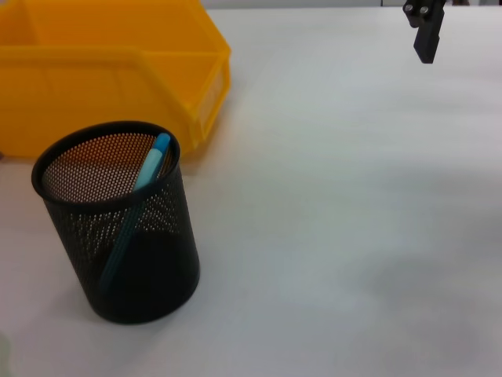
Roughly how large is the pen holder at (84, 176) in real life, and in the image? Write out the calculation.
Actual size ≈ 12.7 cm
Edges: (88, 128), (175, 309)
Apparent size = √((175 − 88)² + (309 − 128)²) = 201 px
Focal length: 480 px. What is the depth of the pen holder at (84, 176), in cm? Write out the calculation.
Depth = focal length × actual size / apparent size = 480 × 12.7 / 201 = 30.3 cm
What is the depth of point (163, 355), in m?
0.29
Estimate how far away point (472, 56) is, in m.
0.57
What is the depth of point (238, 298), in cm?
31.4
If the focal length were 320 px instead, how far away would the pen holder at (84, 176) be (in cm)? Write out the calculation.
Depth = focal length × actual size / apparent size = 320 × 12.7 / 201 = 20.2 cm
